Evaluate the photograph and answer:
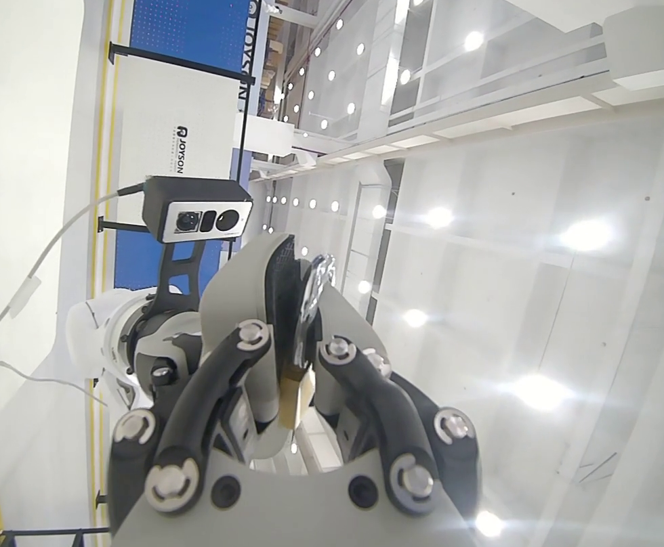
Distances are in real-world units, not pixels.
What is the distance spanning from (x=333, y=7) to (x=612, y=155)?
21.223ft

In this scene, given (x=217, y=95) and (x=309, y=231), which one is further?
(x=309, y=231)

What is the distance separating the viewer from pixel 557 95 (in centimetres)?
423.0

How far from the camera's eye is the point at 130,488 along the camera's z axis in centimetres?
5.8

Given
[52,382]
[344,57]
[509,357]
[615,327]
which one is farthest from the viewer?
[344,57]

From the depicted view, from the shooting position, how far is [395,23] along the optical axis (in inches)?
243.71

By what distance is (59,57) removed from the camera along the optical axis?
0.388 metres

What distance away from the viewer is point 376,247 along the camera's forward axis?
7.174 m

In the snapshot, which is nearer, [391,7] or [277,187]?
[391,7]

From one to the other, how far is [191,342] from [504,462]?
6038 millimetres

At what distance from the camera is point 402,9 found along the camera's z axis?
618.0 centimetres

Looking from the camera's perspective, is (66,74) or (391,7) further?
(391,7)

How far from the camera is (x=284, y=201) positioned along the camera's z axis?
27.891 ft

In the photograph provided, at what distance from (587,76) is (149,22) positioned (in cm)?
518.9

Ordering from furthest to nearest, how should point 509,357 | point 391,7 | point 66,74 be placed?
point 391,7, point 509,357, point 66,74

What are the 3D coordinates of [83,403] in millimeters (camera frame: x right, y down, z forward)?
(-2344, 1235, 2803)

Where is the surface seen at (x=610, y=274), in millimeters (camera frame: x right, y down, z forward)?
(3461, 14, 4175)

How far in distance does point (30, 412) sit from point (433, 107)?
669.8 centimetres

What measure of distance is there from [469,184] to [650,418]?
391.1 cm

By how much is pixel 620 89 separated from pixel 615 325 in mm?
2805

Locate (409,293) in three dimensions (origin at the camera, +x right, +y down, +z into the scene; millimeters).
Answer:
(1469, 378, 6342)

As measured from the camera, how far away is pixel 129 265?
2939mm

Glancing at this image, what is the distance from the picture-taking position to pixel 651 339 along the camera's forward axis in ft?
12.400
